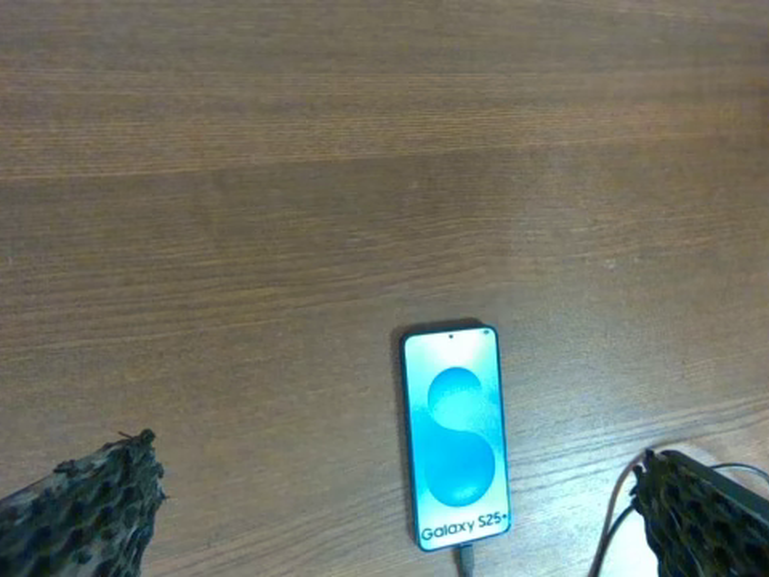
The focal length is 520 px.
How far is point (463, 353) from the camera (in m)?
0.38
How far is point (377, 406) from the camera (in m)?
0.37
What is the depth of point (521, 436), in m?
0.41
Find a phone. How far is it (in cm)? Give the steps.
Pixel: (449, 358)
Edge pixels: (448, 331), (464, 542)
Span in the image = √((464 - 448)² + (542 - 331)²) = 212 px
True span ≈ 15.5 cm
Depth = focal length · true span / span in the image = 520 · 15.5 / 212 = 38.0 cm
